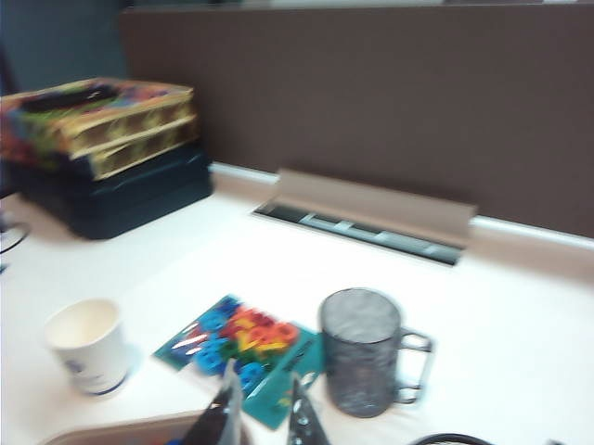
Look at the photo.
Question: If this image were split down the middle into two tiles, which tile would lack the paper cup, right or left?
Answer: Right.

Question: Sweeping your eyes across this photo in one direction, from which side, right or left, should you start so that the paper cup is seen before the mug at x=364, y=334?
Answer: Left.

